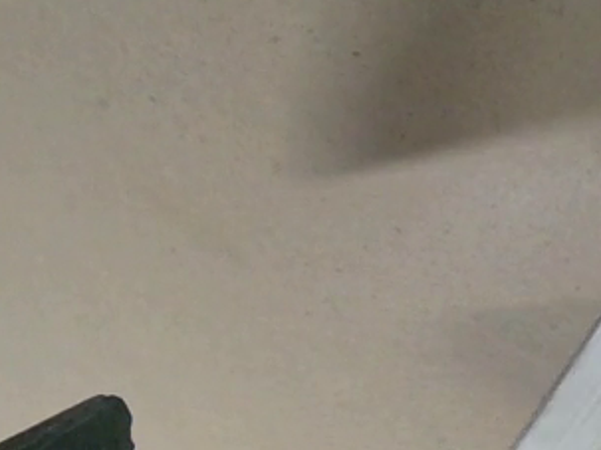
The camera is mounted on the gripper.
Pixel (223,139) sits 19.4cm from the camera.
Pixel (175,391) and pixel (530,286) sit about 13.1cm from each other.
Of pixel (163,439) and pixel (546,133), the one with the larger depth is pixel (163,439).
